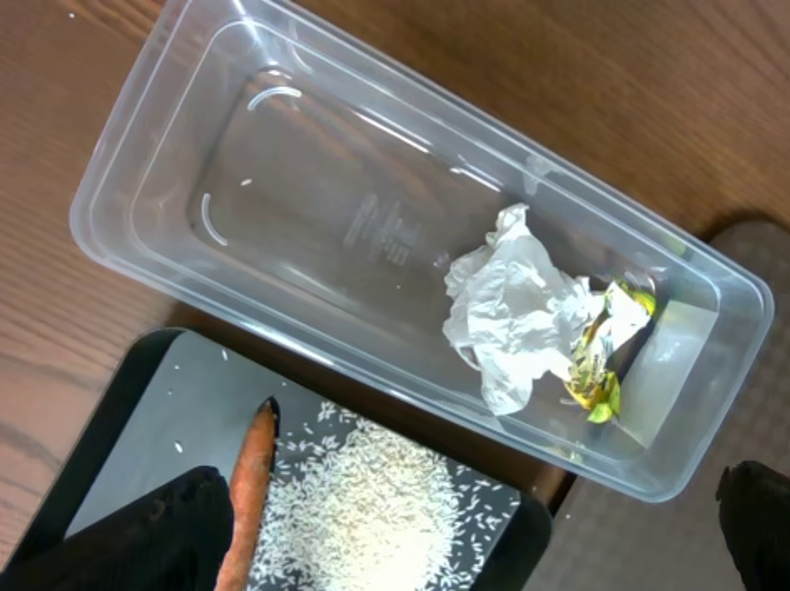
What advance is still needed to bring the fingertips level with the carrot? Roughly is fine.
17 centimetres
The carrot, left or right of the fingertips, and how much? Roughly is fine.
Left by 13 centimetres
